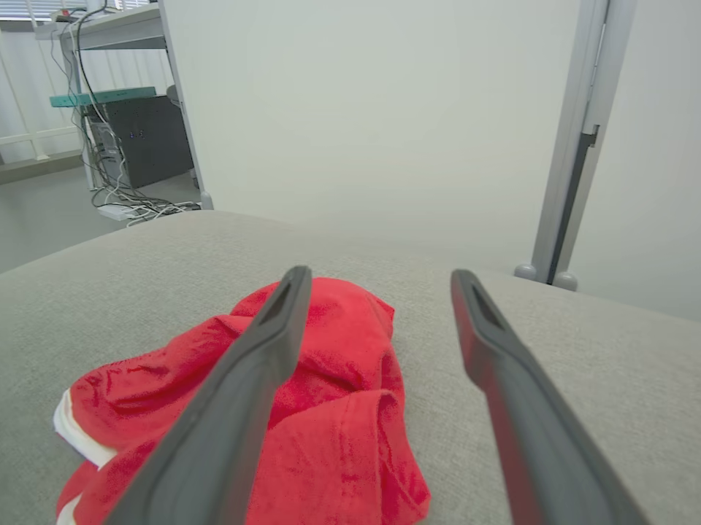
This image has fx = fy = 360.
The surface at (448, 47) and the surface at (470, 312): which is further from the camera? the surface at (448, 47)
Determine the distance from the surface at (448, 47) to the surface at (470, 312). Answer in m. 0.642m
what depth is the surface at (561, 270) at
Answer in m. 0.632m
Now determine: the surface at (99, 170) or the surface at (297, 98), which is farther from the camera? the surface at (99, 170)
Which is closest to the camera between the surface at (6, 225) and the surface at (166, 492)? the surface at (166, 492)
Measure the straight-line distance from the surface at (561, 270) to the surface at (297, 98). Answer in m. 0.668m
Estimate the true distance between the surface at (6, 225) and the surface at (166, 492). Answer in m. 2.368m
